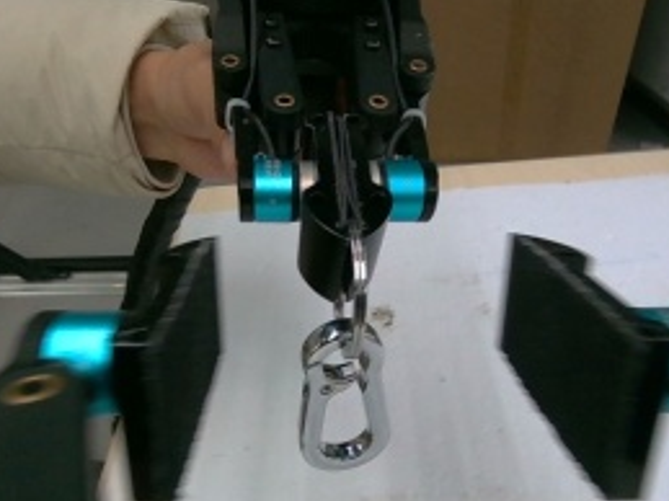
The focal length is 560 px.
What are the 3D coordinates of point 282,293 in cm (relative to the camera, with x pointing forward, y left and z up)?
(43.8, 4.1, -3.3)

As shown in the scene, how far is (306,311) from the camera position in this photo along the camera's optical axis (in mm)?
417

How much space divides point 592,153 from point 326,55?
7.078ft

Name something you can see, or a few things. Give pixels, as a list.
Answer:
- silver carabiner clip (342, 401)

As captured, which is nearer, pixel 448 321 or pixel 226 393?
pixel 226 393

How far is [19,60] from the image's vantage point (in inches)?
9.42

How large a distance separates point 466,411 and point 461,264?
15.0 centimetres

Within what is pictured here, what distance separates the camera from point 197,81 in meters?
0.210

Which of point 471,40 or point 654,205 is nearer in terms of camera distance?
point 654,205

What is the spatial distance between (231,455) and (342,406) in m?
0.072

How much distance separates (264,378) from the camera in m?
0.363

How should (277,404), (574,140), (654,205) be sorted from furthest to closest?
1. (574,140)
2. (654,205)
3. (277,404)

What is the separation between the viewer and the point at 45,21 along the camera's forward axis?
0.788 feet

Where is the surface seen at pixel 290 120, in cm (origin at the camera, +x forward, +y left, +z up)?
(14.4, 1.1, 3.3)

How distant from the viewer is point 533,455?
0.308 m

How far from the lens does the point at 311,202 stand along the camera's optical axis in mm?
129

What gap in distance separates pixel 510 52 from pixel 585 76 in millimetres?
283

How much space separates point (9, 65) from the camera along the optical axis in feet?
0.788
